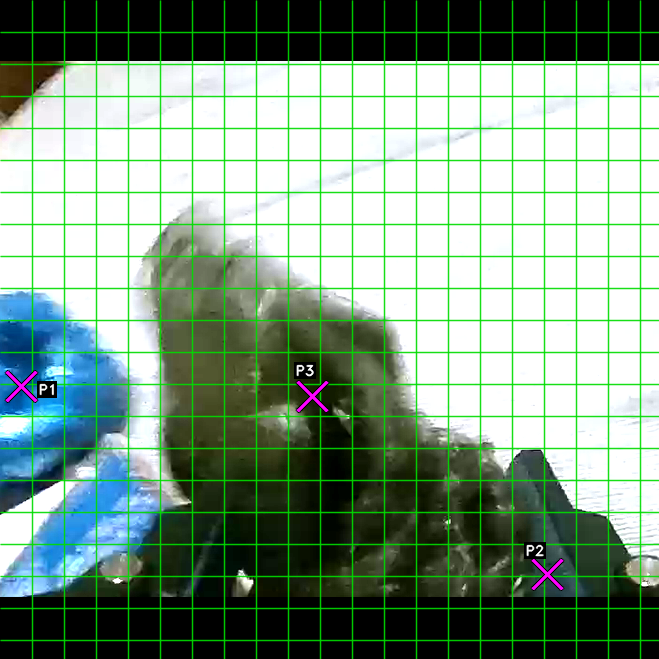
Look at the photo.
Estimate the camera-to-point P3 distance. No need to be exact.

10 centimetres

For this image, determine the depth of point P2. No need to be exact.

8 centimetres

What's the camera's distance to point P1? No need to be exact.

17 centimetres

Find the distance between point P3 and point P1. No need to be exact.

13 centimetres

